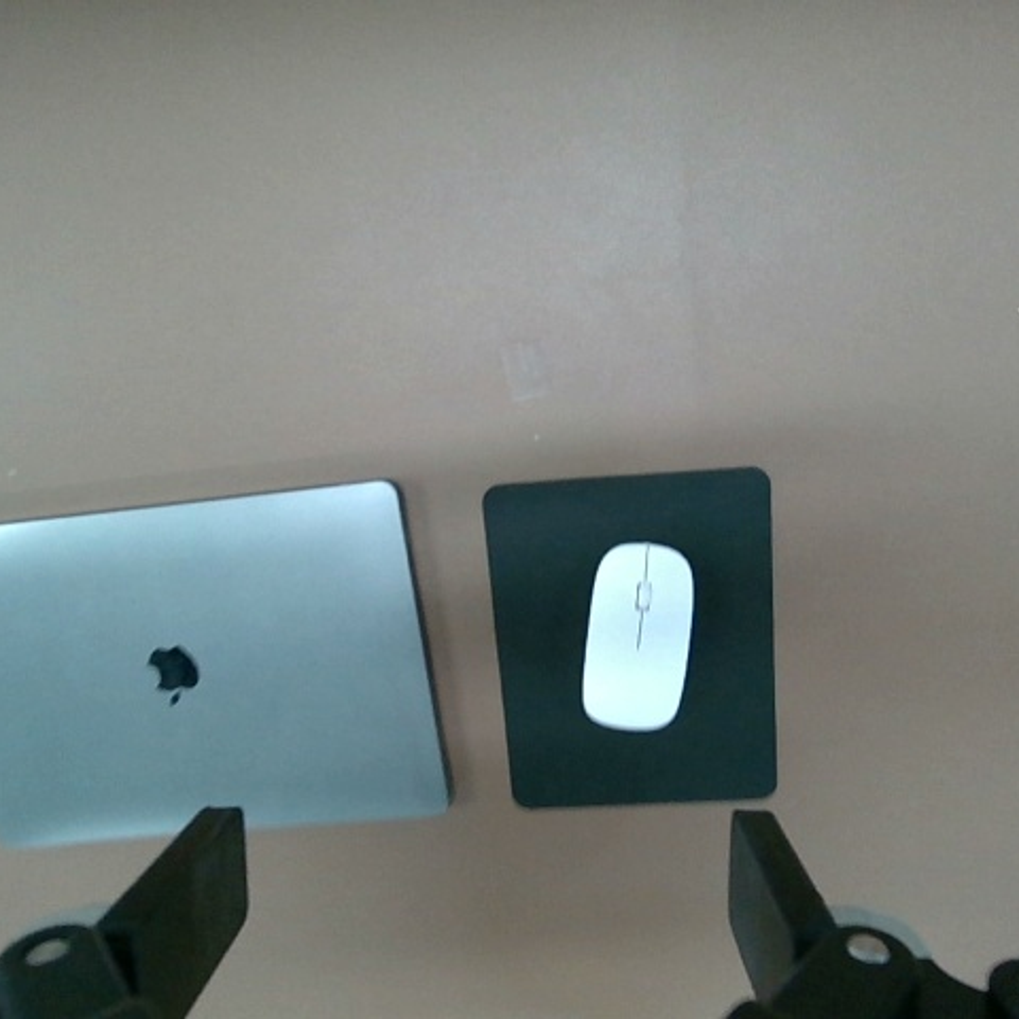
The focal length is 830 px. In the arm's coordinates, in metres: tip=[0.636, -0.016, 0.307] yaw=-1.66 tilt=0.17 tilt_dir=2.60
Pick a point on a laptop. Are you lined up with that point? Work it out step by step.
Laptop: pixel (175, 657)
Going straight down, the gripper lands at: (564, 496)
Error right in the image: about -0.235 m
Error up in the image: about -0.094 m
Image right, in the arm's axes = (cos(yaw), sin(yaw)) = (cos(-1.66), sin(-1.66)) = (-0.089, -0.996)
Image up, in the arm's axes = (-sin(yaw), cos(yaw)) = (0.996, -0.089)
Move = error right * image right + error up * image up = -0.235 * (-0.089, -0.996) + (-0.094) * (0.996, -0.089) = (-0.073, 0.242) m
Goal = tip + move = (0.636, -0.016) + (-0.073, 0.242) = (0.563, 0.226) m
Length of the move = sqrt((-0.073)^2 + 0.242^2) = 0.253 m
Lined up (within 0.02 m)? 0.253 >= 0.02, so no
